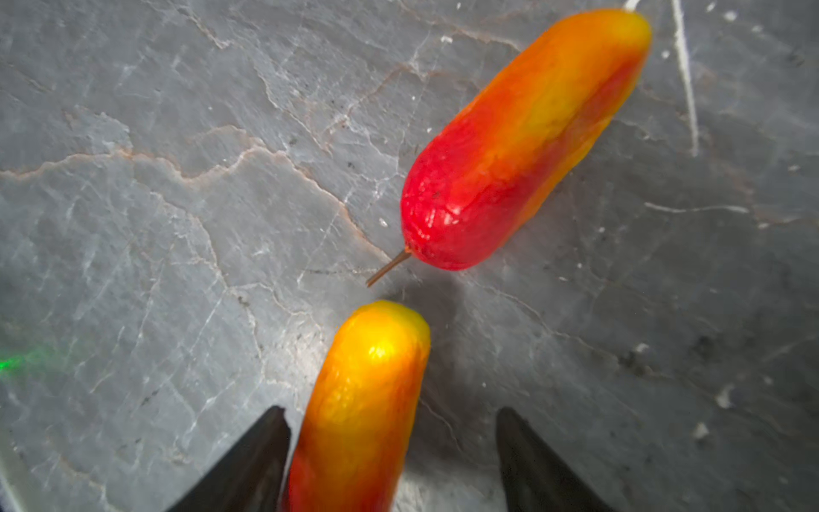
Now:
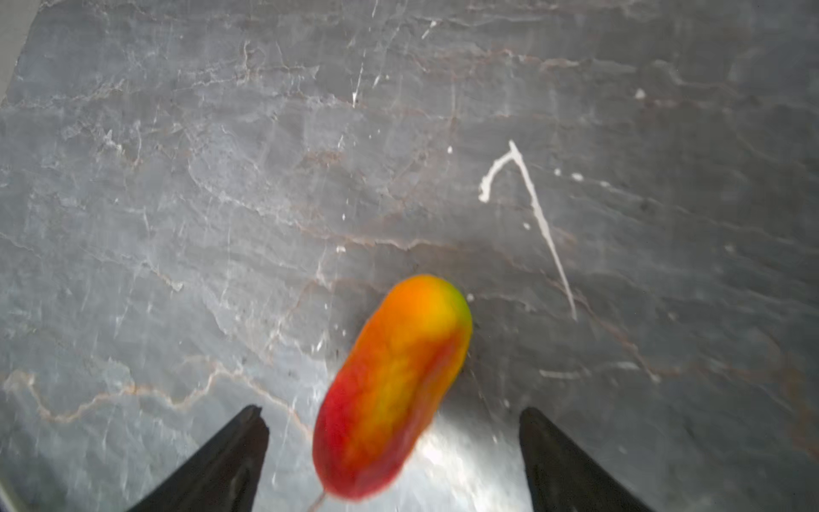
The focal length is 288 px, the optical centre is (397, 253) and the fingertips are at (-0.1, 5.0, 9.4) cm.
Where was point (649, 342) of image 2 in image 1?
[764, 190]
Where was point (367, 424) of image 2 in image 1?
[499, 146]
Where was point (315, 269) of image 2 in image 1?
[409, 54]
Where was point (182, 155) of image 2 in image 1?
out of view
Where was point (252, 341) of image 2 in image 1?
[309, 121]
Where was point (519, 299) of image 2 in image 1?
[640, 126]
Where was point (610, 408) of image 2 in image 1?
[710, 248]
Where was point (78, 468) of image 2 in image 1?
[23, 238]
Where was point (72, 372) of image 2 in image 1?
[42, 121]
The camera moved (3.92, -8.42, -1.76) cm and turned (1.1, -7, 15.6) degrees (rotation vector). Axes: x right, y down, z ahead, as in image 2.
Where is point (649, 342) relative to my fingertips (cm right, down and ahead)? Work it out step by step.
Match in image 1: (764, 190)
Lens distortion: small
Corrected for the turn = (764, 190) rotated by (-1.1, 7, -15.6) degrees = (832, 66)
Shift in y = 66 - 342 = -276 px
Pixels from centre = 66 - 253 = -187 px
Depth = (focal length * move down - pixels from centre * move ahead) / shift = (288 * (-8.42) - (-187) * (-1.76)) / (-276) = (-2424.96 - 329.12) / (-276) = -2754.08 / (-276) = 10.0 cm
Right of the camera: about 8.8 cm
Down from the camera: about 2.9 cm
Offset = (right, down, depth) - fingertips = (8.8, 2.9, 10.0) - (-0.1, 5.0, 9.4) = (8.9, -2.1, 0.6) cm
If I closed now, would that point be between the fingertips? no
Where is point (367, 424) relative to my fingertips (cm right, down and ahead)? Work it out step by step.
Match in image 1: (499, 146)
Lens distortion: small
Corrected for the turn = (499, 146) rotated by (-1.1, 7, -15.6) degrees = (505, 118)
Shift in y = 118 - 424 = -306 px
Pixels from centre = 118 - 253 = -135 px
Depth = (focal length * move down - pixels from centre * move ahead) / shift = (288 * (-8.42) - (-135) * (-1.76)) / (-306) = (-2424.96 - 237.6) / (-306) = -2662.56 / (-306) = 8.7 cm
Right of the camera: about -0.9 cm
Down from the camera: about 4.8 cm
Offset = (right, down, depth) - fingertips = (-0.9, 4.8, 8.7) - (-0.1, 5.0, 9.4) = (-0.8, -0.2, -0.7) cm
If I closed now, would that point be between the fingertips? yes
